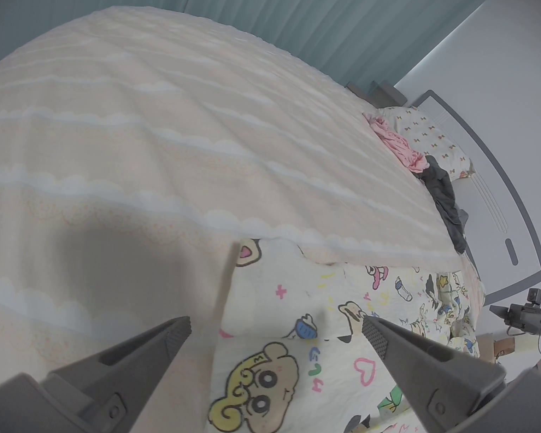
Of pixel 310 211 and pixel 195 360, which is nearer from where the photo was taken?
pixel 195 360

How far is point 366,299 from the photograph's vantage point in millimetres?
152

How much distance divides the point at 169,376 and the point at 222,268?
71 millimetres

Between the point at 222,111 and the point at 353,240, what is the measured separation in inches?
8.47

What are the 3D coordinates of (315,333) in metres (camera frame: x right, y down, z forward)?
(0.027, 0.072, 0.098)

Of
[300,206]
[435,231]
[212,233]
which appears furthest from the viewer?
[435,231]

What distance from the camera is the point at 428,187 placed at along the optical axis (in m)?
0.697

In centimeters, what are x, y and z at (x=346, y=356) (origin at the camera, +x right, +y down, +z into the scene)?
(5.3, 9.8, 10.1)

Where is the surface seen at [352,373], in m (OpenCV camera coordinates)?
(0.056, 0.108, 0.093)

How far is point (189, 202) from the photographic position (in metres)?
0.125

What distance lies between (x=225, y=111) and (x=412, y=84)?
1875 mm

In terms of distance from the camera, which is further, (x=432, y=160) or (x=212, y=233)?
(x=432, y=160)

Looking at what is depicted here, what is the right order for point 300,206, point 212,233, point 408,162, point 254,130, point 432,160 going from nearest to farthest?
point 212,233, point 300,206, point 254,130, point 408,162, point 432,160

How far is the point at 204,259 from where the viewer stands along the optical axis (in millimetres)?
110

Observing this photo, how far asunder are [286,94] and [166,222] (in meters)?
0.360

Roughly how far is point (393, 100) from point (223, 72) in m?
1.560

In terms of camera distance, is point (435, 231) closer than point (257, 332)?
No

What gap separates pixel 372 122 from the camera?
65.3cm

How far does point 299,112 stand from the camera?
31.4 cm

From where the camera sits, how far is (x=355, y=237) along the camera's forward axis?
20.0 cm

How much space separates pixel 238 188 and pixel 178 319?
0.108 m

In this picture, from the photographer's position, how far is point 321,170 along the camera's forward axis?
237mm

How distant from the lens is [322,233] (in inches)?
6.92
